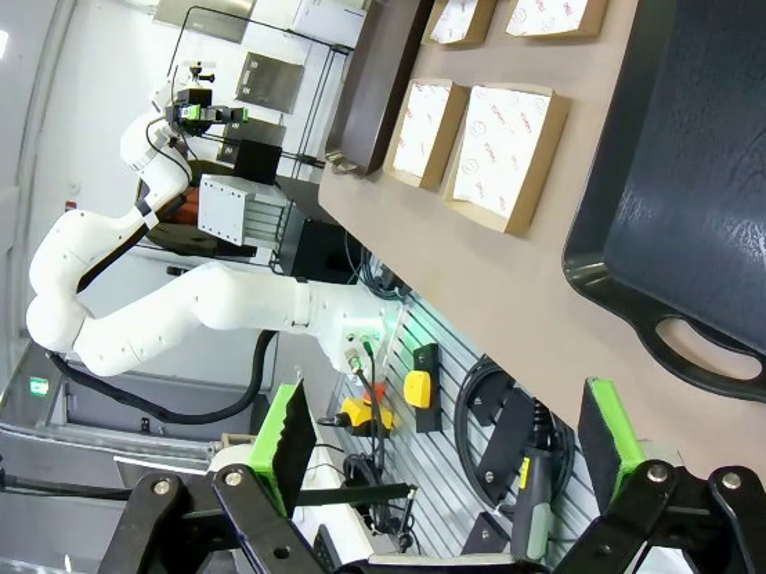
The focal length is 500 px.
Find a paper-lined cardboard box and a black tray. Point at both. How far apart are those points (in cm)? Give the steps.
Paper-lined cardboard box: pixel (434, 104), depth ≈ 64.4 cm
Black tray: pixel (723, 75), depth ≈ 30.7 cm
Gap across the image ≈ 22.1 cm
Depth gap = 64.4 - 30.7 = 33.7 cm
Total distance = sqrt(gap across the image^2 + depth gap^2) = sqrt(22.1^2 + 33.7^2) = 40.3 cm
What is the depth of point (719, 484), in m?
0.087
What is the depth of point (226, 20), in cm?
343.3
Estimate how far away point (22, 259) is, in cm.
305.2
